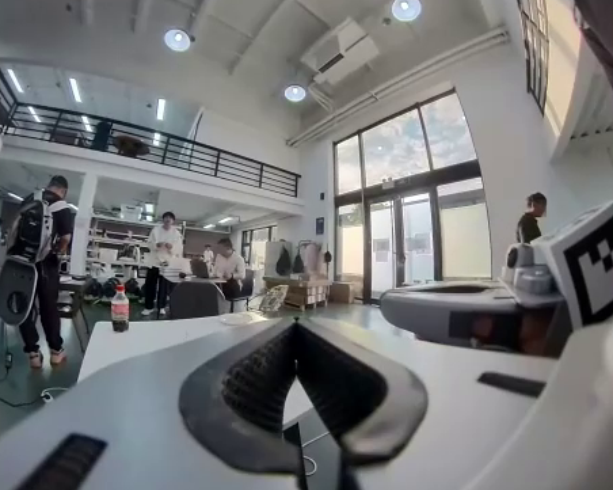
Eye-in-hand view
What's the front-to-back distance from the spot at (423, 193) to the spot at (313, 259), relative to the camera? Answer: The depth gap between the spot at (423, 193) and the farther spot at (313, 259) is 3.3ft.
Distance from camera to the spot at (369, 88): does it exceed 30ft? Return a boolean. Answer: false
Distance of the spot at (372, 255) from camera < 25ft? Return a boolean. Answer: true
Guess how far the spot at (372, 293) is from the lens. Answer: The spot at (372, 293) appears at a camera distance of 14.6ft.
